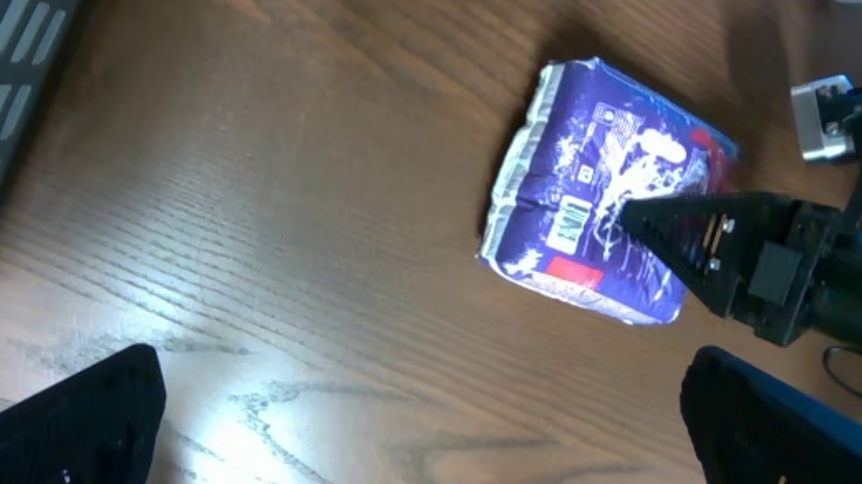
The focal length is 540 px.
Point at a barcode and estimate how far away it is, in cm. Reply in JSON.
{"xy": [572, 216], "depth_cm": 29.6}
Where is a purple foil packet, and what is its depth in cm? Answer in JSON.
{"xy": [609, 146], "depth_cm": 29.6}
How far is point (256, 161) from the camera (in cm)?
30.8
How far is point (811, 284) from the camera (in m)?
0.243
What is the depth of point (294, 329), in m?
0.326
